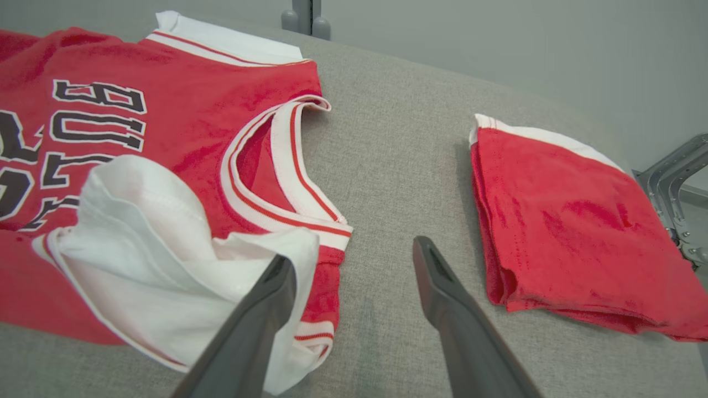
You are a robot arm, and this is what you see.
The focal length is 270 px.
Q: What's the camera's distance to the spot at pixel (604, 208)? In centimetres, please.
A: 19.0 centimetres
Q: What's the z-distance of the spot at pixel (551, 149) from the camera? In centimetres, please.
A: 22.0 centimetres
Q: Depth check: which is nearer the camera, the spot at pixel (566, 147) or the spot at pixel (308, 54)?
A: the spot at pixel (566, 147)
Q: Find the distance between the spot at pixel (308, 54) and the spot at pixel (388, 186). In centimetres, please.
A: 19.9 centimetres
